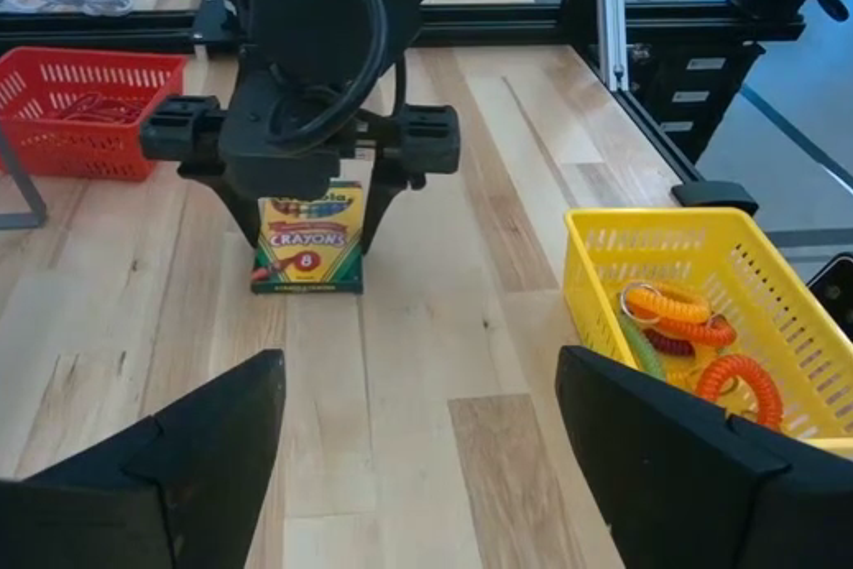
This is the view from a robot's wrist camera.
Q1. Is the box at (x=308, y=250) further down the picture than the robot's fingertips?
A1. No.

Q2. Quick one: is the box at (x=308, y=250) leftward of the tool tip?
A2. Yes.

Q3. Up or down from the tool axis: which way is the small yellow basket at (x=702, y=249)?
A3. Down.

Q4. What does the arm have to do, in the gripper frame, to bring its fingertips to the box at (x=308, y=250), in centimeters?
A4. Left: 5.9 cm, down: 4.8 cm, forward: 24.3 cm.

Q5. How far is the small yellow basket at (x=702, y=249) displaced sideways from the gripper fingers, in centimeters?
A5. Right: 18.9 cm.

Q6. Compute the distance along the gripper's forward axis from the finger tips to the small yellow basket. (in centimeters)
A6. 21.9 cm.

